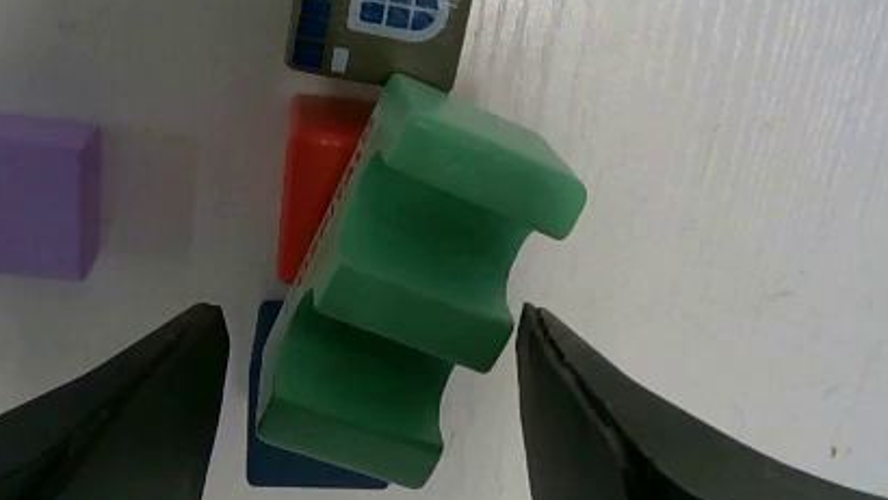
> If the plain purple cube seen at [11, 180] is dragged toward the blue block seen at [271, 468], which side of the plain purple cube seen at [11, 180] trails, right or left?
Left.
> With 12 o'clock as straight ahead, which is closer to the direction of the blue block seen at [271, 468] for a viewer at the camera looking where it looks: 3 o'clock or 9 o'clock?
9 o'clock.
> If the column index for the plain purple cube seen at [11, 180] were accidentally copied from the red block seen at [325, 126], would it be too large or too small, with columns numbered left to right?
Too large.
